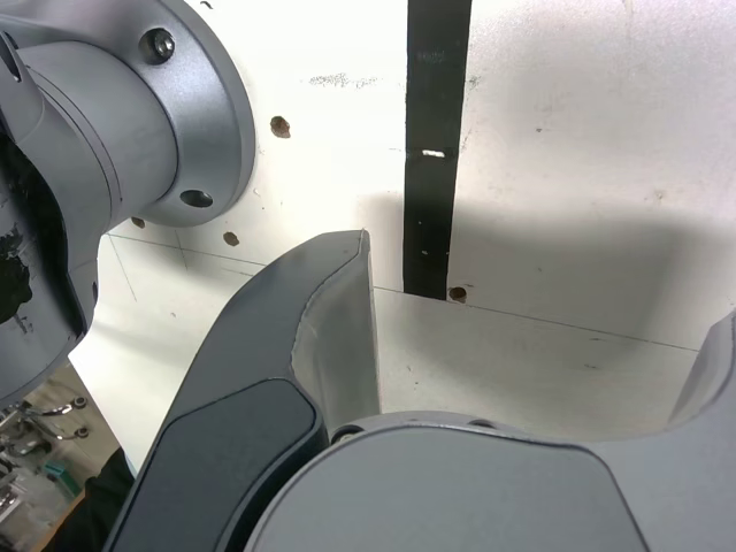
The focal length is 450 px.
[request] What's the depth to the strip at 434,150 in cm?
[reply] 16.5 cm
[request] Which is further into the scene, the point at 81,145 or the point at 198,199?
[reply] the point at 198,199
[request] dist the point at 475,116 to the strip at 434,150 in cm?
[reply] 1.9 cm
[request] Does the gap between the lens and the point at 562,201 exceed 7.9 cm? Reply YES or NO.
[reply] YES
[request] how far apart the point at 629,212 and the point at 414,193
Measure in cm.
[reply] 7.7 cm
